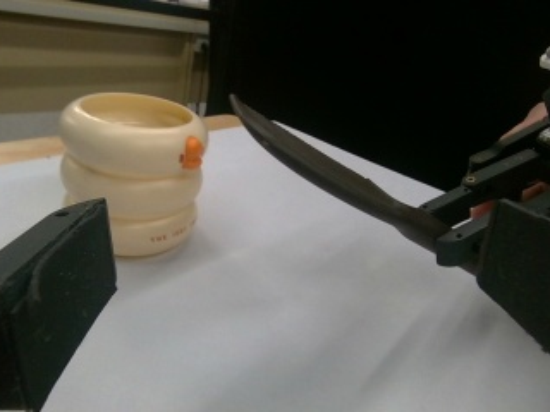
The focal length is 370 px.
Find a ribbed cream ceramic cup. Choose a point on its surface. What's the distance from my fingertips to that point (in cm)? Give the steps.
Where the fingertips would meet: at (288, 212), depth ≈ 11.2 cm
Ribbed cream ceramic cup: at (133, 134), depth ≈ 23.1 cm
Ahead = object depth - fingertip depth = 23.1 - 11.2 = 11.9 cm
Right of the fingertips ≈ -8.6 cm
Down from the fingertips ≈ -4.6 cm
Distance = √(ahead² + right² + down²) = √(11.9² + (-8.6)² + (-4.6)²) = 15.4 cm
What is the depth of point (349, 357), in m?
0.24
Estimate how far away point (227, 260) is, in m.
0.30
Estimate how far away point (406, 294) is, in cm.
30.7
